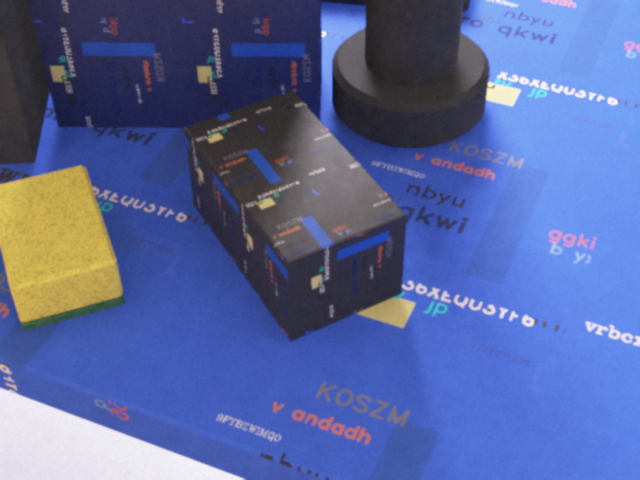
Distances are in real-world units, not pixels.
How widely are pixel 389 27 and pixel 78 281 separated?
0.787ft

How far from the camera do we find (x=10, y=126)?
644 mm

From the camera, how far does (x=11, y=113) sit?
0.638 meters

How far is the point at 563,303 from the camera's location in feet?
1.889

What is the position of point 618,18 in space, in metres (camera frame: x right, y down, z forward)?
(0.219, -0.163, 0.777)

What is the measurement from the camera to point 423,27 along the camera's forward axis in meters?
0.630

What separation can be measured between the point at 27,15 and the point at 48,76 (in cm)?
4.1

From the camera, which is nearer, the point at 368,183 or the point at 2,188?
the point at 368,183

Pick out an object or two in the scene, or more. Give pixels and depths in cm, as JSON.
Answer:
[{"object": "sponge", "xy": [57, 249], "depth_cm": 56.0}]

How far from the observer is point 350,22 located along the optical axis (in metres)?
0.777

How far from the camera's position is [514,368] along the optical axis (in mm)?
544

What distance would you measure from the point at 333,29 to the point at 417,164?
0.528 feet

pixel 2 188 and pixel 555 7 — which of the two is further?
pixel 555 7

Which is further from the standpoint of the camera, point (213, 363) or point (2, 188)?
point (2, 188)

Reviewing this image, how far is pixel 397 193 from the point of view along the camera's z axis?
0.641 metres

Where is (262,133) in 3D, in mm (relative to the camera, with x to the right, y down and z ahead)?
(-32, -59, 588)

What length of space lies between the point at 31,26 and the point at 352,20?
0.234 meters

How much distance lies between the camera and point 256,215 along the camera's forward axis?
54.0 centimetres
